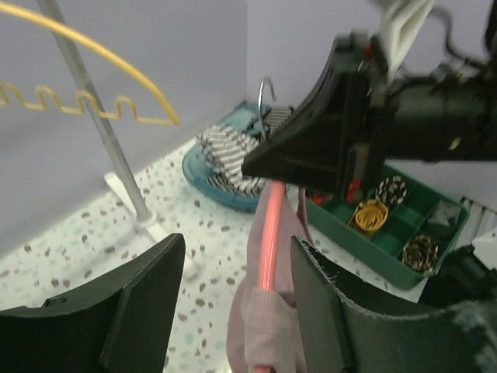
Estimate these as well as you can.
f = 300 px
What is the lateral distance, with direction, from the gripper tips to the tank top strap located at (273, 330)? No need to be exact. Right by 2 cm
